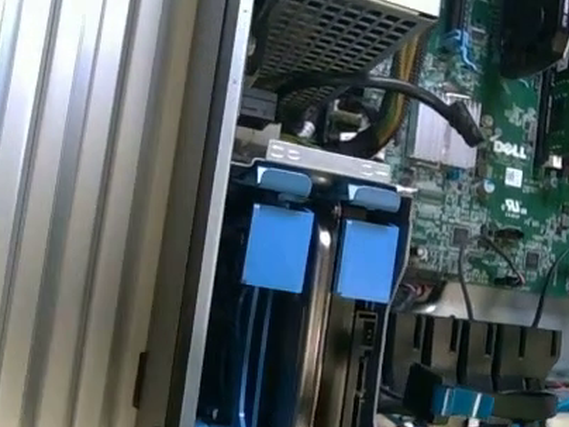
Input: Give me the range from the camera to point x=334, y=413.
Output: approx. 18.5 cm
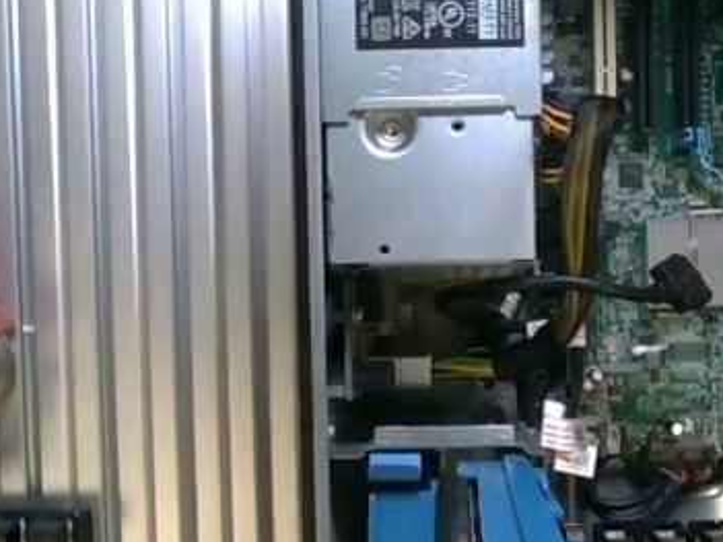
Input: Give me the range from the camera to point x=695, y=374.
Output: approx. 37.4 cm
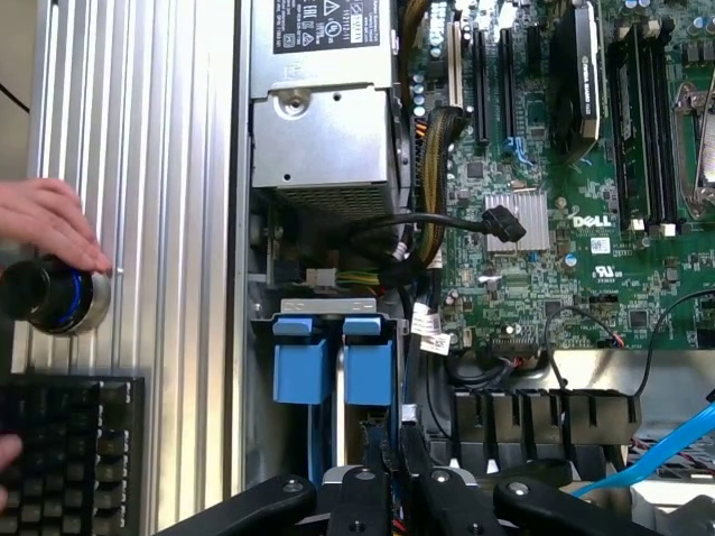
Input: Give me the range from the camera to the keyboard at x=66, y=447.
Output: approx. 34.2 cm
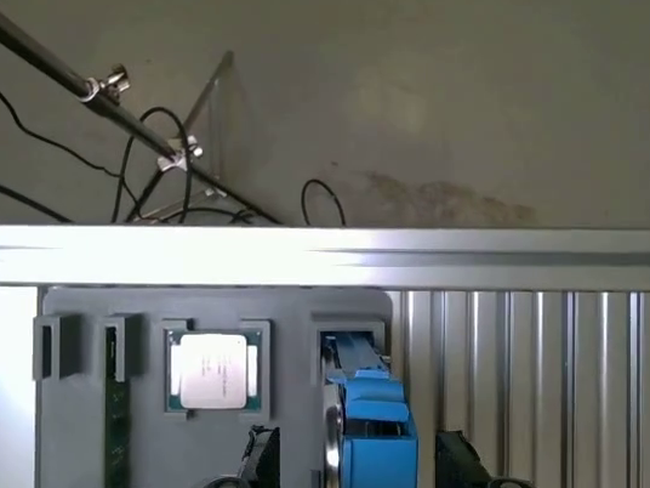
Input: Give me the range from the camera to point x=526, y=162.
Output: approx. 114.1 cm
